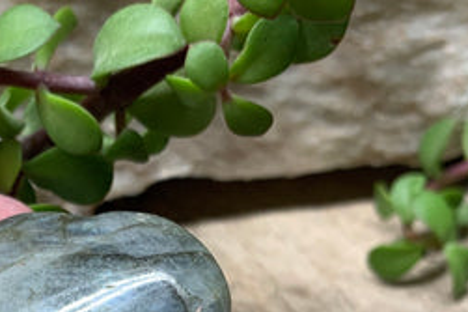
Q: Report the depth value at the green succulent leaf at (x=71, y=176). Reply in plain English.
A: 19.1 centimetres or so.
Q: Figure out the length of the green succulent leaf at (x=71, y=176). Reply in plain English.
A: I'd guess 1.4 centimetres.
